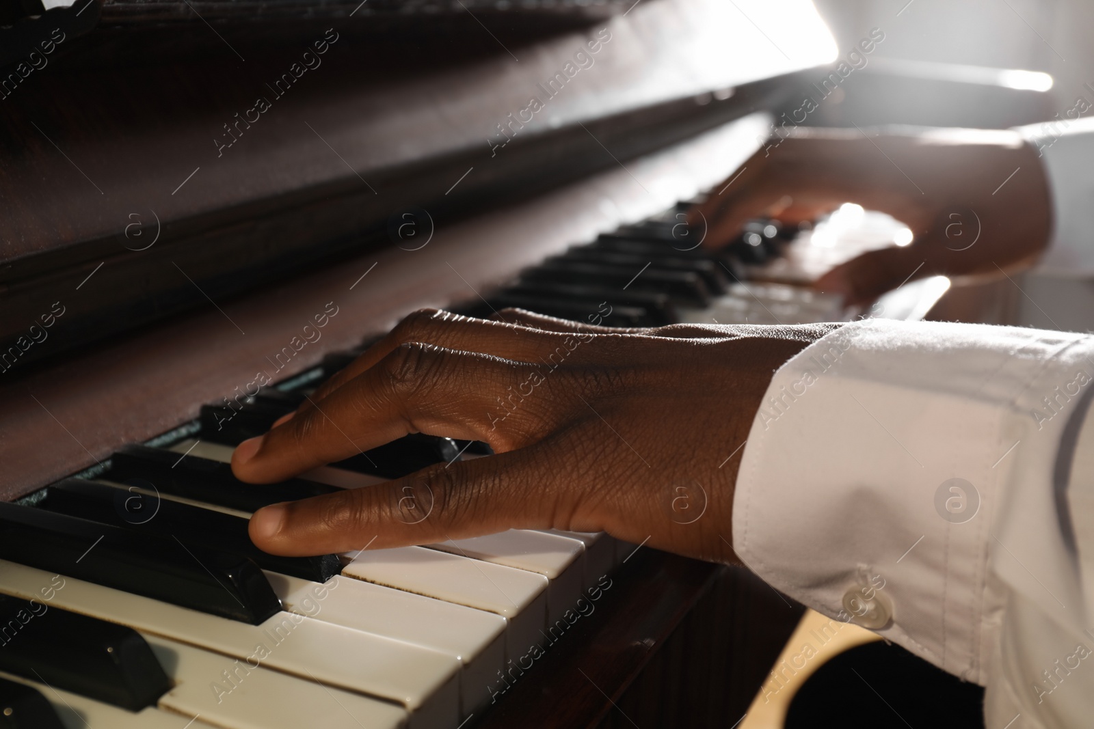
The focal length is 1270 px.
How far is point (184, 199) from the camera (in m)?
0.33
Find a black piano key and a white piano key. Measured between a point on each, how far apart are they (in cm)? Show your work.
Black piano key: at (178, 525), depth: about 28.1 cm
White piano key: at (408, 624), depth: about 25.8 cm
Difference in the image plane: about 5.6 cm
Depth difference = 28.1 - 25.8 = 2.3 cm
Straight-line distance = sqrt(difference in the image plane^2 + depth difference^2) = sqrt(5.6^2 + 2.3^2) = 6.1 cm
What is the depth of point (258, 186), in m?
0.35
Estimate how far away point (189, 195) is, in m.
0.33
